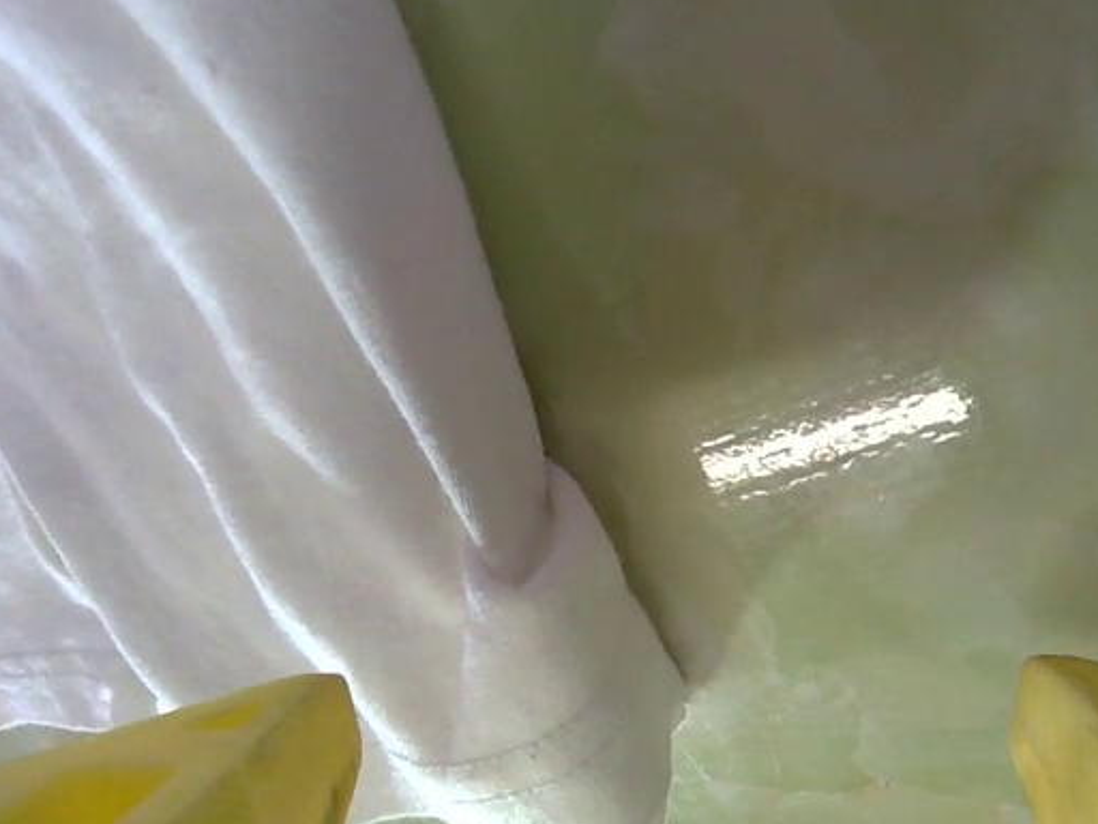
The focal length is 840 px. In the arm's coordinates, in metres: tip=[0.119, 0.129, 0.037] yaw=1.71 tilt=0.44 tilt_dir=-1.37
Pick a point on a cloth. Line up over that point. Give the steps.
Cloth: pixel (264, 464)
Going straight down, the gripper lands at: (766, 561)
Gap right in the picture ≈ -0.081 m
Gap up in the picture ≈ 0.004 m
Picture right, in the arm's axes = (cos(yaw), sin(yaw)) = (cos(1.71), sin(1.71)) = (-0.139, 0.990)
Picture up, in the arm's axes = (-sin(yaw), cos(yaw)) = (-0.990, -0.139)
Move = gap right × picture right + gap up × picture up = -0.081 × (-0.139, 0.990) + 0.004 × (-0.990, -0.139) = (0.007, -0.081) m
New position = tip + move = (0.119, 0.129) + (0.007, -0.081) = (0.126, 0.048) m
Length of the move = √(0.007² + (-0.081)²) = 0.081 m
Lined up before moving (within 0.02 m)? 0.081 ≥ 0.02, so no
